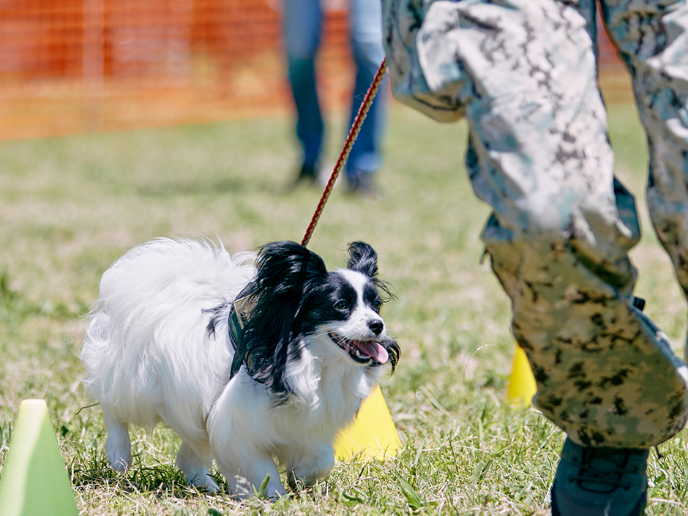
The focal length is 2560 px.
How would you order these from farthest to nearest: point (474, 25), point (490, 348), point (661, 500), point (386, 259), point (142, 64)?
point (142, 64)
point (386, 259)
point (490, 348)
point (661, 500)
point (474, 25)

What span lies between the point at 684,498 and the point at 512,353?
260 centimetres

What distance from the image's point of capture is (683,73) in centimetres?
399

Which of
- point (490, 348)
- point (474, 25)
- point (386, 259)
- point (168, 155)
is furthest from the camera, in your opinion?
point (168, 155)

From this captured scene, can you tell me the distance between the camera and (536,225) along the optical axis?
394cm

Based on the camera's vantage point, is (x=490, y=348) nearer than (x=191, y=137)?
Yes

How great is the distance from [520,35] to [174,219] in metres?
8.05

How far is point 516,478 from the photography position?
18.5 feet

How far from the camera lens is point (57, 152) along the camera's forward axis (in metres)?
17.4

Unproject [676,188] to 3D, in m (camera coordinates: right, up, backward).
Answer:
(0.52, 0.11, -4.01)

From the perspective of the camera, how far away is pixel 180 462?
19.5ft

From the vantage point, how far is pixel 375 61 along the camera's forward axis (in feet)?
41.7

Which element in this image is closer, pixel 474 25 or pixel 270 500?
pixel 474 25

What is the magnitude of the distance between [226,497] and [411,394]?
1.59 metres

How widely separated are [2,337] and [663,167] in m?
4.52

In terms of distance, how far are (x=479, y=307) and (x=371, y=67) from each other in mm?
3798

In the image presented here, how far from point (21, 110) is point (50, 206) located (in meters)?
8.06

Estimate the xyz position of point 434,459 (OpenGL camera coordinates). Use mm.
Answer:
(207, -461, -5887)

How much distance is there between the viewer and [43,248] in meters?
11.0

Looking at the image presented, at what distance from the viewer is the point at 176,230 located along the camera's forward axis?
451 inches

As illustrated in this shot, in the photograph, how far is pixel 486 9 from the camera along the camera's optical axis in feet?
13.4

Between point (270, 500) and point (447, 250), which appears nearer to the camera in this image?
point (270, 500)

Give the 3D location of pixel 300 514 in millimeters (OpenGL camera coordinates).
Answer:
(-90, -529, -5302)
